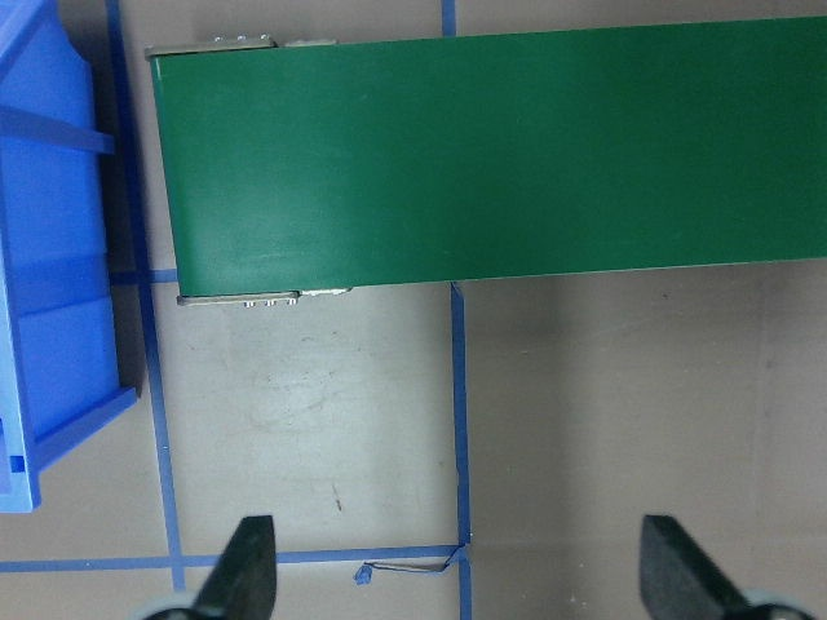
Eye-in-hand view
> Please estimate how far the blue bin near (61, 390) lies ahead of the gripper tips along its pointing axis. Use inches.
8.9 inches.
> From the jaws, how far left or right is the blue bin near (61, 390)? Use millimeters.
Left 245 millimeters.
